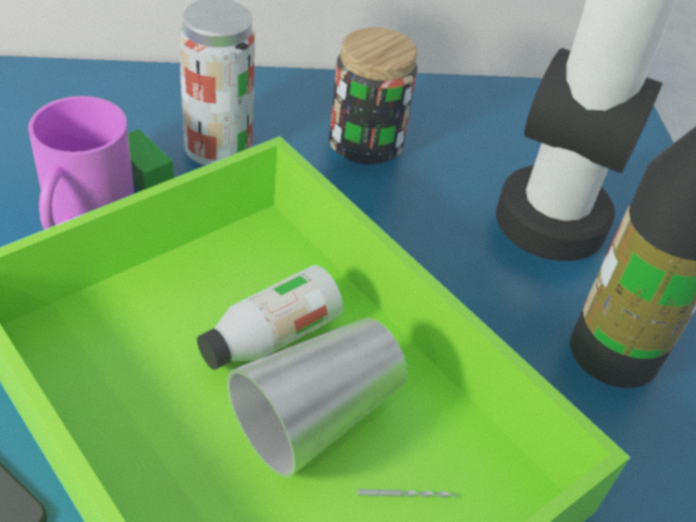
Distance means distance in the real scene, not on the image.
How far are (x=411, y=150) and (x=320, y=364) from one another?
36.9 centimetres

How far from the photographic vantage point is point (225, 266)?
2.467 feet

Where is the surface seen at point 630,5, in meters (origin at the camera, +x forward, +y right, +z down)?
(0.627, 0.204, -0.185)

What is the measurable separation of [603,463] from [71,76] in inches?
26.85

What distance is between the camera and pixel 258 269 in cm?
75.4

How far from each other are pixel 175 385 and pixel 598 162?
15.65 inches

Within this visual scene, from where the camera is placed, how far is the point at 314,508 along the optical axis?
60.1 cm

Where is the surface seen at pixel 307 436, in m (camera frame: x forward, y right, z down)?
(0.571, -0.027, 0.117)

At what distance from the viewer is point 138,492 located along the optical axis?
0.595m

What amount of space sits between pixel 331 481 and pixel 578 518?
6.79 inches

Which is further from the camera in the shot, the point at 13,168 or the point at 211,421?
the point at 13,168

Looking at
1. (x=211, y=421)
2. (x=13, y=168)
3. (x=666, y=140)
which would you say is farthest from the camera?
(x=666, y=140)

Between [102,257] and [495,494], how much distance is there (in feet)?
1.199

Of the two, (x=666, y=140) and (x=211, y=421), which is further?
(x=666, y=140)

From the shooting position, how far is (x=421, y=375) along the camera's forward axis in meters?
0.691

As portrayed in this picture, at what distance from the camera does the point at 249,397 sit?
63.1cm

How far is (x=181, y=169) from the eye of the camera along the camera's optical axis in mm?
841

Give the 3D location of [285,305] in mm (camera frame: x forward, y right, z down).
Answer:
(667, -49, 34)

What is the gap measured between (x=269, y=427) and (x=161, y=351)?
0.114m

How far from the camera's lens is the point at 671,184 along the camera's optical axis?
1.904ft

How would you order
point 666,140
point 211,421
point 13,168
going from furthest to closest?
point 666,140 > point 13,168 > point 211,421

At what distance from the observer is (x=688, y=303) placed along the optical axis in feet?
2.088
